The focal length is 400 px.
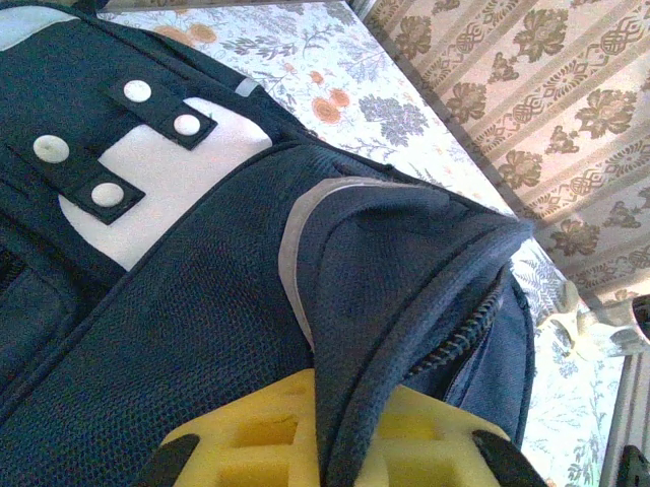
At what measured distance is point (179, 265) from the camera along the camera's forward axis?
154mm

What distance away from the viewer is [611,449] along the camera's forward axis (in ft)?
1.558

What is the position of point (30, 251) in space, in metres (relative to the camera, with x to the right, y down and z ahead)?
(-0.133, 0.003, 0.174)

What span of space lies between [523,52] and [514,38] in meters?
0.024

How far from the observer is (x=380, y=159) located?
1.619 ft

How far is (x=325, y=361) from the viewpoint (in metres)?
0.071

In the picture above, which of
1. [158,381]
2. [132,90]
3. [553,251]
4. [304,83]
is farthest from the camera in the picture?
[553,251]

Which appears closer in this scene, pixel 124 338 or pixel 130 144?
pixel 124 338

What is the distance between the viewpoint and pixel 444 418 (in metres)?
0.068

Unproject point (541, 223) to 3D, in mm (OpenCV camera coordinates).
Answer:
(356, -34, 656)

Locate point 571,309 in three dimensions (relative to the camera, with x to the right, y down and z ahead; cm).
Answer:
(33.6, 9.1, 54.3)

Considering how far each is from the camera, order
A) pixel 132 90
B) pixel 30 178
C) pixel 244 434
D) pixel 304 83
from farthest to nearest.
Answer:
pixel 304 83, pixel 132 90, pixel 30 178, pixel 244 434

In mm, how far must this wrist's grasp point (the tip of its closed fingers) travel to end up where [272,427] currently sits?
25

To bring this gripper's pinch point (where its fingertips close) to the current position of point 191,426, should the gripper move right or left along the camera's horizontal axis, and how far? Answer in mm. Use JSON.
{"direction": "left", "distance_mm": 25}

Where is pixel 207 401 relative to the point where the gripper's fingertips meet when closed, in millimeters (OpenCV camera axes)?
(-41, 17, 34)

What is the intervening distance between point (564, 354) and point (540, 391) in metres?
0.085

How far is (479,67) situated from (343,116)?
27.2cm

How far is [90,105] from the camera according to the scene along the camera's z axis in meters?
0.212

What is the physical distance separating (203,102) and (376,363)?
0.708 feet

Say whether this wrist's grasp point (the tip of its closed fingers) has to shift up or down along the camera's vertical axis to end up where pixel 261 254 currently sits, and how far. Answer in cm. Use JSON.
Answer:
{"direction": "up", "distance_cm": 3.1}

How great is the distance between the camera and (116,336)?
144mm

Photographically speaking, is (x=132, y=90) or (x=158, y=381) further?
(x=132, y=90)

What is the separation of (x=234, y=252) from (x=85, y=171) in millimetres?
102

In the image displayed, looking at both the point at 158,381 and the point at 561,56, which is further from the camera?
the point at 561,56

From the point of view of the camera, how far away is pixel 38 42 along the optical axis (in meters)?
0.216

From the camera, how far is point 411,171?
1.692 ft

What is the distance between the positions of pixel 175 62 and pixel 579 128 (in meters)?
0.557
